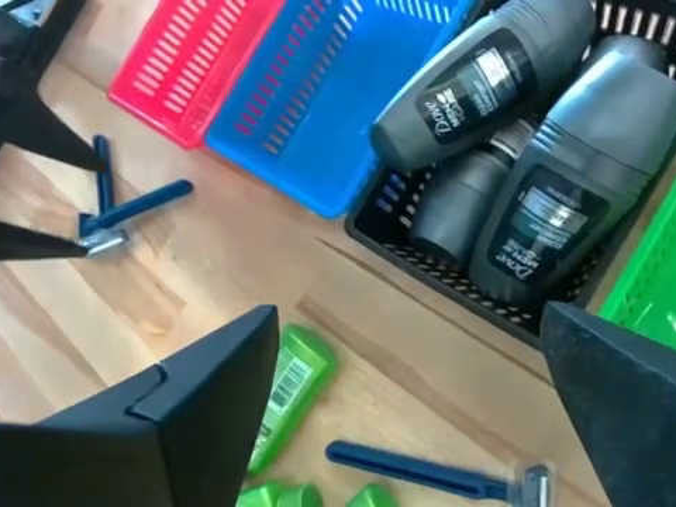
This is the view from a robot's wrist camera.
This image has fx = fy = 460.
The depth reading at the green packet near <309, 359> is 24.8 centimetres.
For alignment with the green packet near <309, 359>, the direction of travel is left.
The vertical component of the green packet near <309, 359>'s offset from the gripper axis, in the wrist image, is 8.6 centimetres down.
